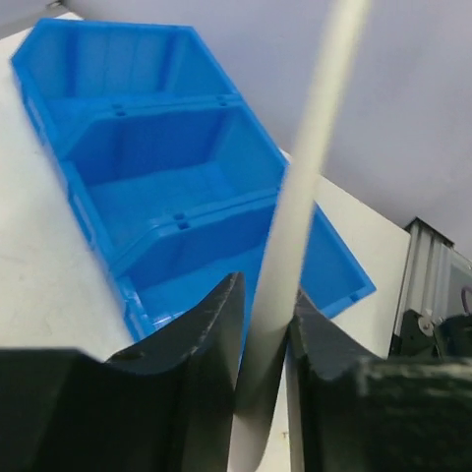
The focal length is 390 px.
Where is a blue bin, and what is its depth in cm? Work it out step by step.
Pixel: (79, 69)
Opposite edges: (21, 93), (201, 41)
Span in the image = √((201 − 21)² + (93 − 41)²) = 187 px
Actual span ≈ 24.3 cm
Depth = focal length × actual span / span in the image = 390 × 24.3 / 187 = 50.7 cm
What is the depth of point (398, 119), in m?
0.61
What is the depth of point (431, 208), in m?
0.70
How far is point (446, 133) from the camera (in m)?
0.60
